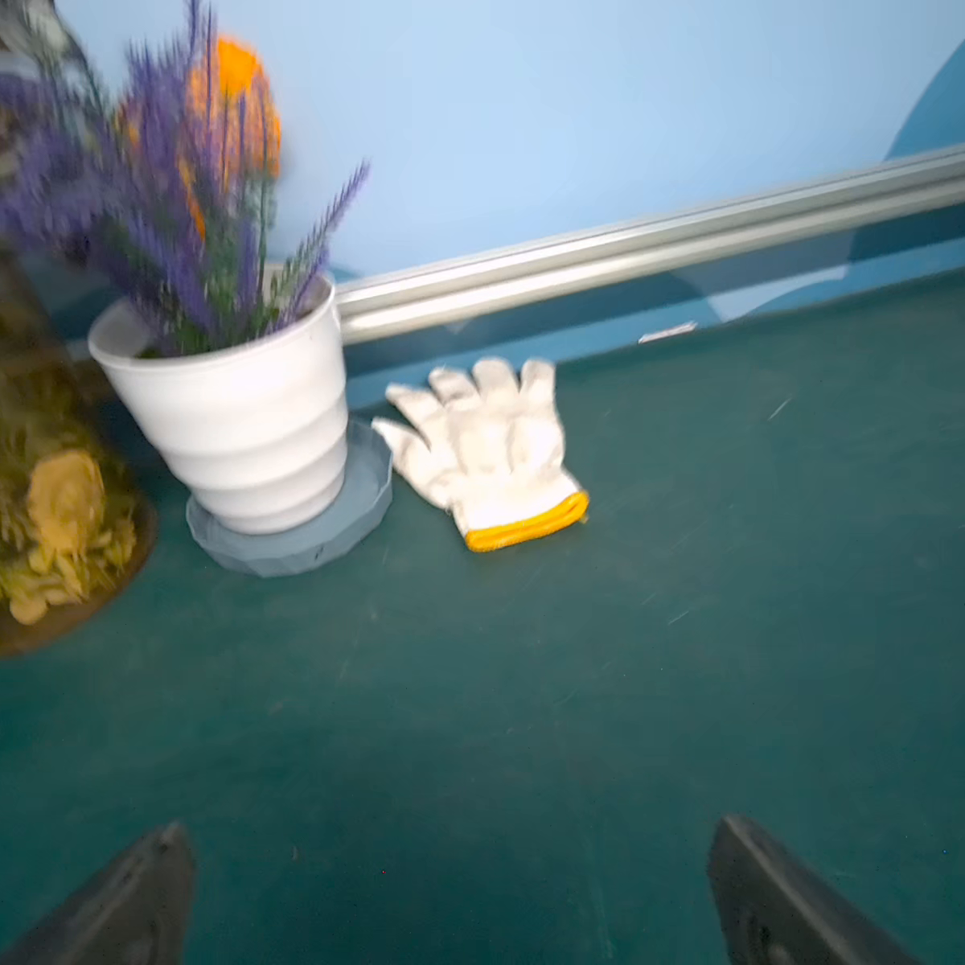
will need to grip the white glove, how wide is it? 10 cm
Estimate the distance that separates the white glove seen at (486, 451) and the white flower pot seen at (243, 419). 14 cm
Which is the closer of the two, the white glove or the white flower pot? The white flower pot
